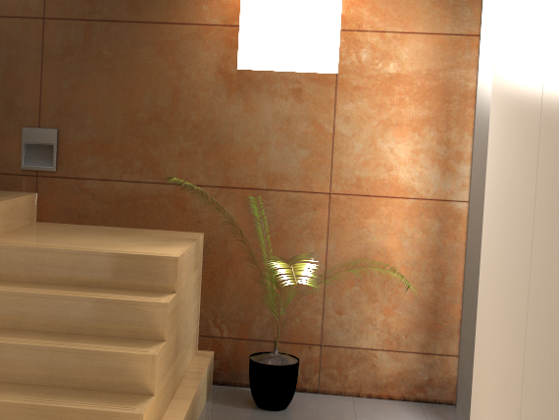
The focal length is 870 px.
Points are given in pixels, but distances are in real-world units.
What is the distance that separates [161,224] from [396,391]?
68.0 inches

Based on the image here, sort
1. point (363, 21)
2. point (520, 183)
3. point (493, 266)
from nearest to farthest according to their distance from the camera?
point (520, 183) < point (493, 266) < point (363, 21)

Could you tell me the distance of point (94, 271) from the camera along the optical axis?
4.31 metres

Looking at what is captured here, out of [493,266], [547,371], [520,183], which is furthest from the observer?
[493,266]

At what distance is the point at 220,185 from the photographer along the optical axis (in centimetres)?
525

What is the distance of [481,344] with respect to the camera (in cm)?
354

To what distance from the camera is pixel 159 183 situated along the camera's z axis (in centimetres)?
526

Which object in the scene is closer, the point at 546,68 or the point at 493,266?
the point at 546,68

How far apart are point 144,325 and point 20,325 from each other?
0.60m

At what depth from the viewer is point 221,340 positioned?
5.34 metres

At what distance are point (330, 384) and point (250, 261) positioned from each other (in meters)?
0.88

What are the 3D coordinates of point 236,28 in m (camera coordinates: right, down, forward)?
(-0.26, -1.08, 5.16)

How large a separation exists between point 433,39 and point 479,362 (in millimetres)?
2242

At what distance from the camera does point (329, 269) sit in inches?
208

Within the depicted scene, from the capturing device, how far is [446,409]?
5227 mm

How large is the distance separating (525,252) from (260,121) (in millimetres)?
2566

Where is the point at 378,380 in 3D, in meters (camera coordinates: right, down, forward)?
(0.58, 1.01, 5.32)

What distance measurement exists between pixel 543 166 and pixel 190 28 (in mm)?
2952

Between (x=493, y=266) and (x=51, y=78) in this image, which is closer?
(x=493, y=266)

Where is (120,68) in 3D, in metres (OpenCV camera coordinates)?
(-0.97, -0.86, 5.21)

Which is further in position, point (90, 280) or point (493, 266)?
point (90, 280)

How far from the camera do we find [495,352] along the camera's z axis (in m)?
3.27

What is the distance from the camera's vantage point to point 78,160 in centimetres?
527
